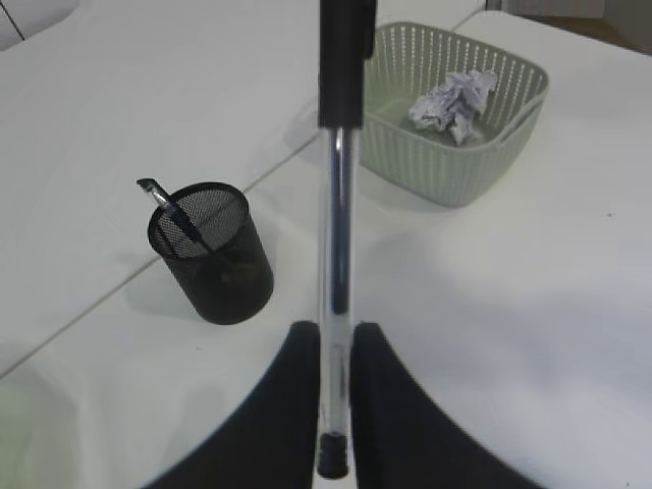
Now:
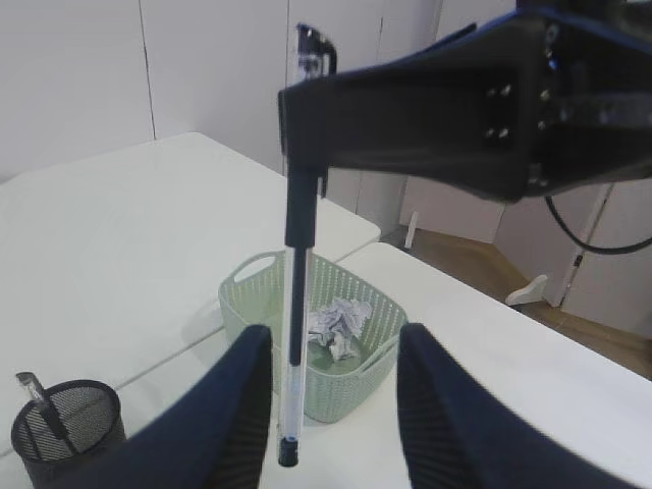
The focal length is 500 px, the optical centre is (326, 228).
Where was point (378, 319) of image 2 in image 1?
[505, 89]
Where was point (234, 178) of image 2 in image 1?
out of view
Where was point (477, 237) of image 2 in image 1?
[583, 12]
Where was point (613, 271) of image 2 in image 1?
out of view
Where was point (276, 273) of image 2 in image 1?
[377, 56]
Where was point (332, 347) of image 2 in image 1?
[454, 129]
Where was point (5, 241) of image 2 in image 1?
[86, 75]
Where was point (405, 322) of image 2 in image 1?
[544, 82]
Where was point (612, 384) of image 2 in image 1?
out of view
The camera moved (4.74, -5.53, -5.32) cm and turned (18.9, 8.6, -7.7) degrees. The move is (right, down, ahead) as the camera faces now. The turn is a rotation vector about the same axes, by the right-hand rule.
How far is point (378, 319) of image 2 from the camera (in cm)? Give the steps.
In image 1: (505, 89)
Lens distortion: small
With the camera's turn undone = (505, 89) rotated by (-18.9, -8.6, 7.7) degrees = (425, 278)
Parallax in x = 425 − 378 = 47 px
Pixels from centre = 425 − 326 = 99 px
Depth = (focal length × move right − pixels from centre × move ahead) ÷ parallax = (500 × 4.74 − 99 × (-5.32)) ÷ 47 = (2370 − (-526.68)) ÷ 47 = 2896.68 ÷ 47 = 61.6 cm
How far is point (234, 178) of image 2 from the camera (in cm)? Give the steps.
In image 1: out of view, so can't triangulate
Estimated depth ≈ 103.7 cm
